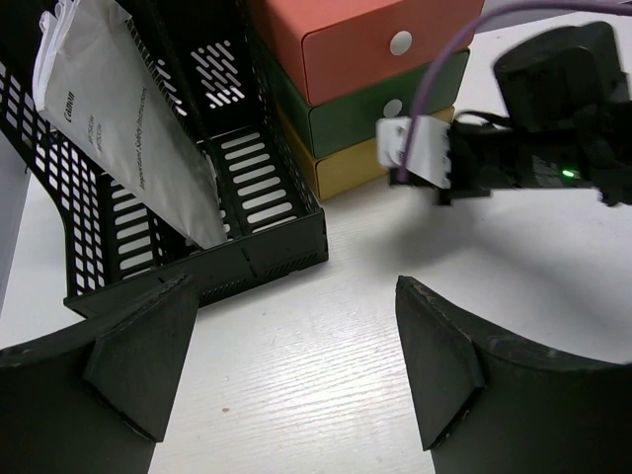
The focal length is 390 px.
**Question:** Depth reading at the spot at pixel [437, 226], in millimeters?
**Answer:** 458 mm

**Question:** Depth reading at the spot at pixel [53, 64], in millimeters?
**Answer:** 256 mm

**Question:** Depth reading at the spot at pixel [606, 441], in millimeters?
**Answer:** 47 mm

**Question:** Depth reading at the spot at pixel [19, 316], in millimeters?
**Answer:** 446 mm

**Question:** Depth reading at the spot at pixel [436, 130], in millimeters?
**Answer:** 339 mm

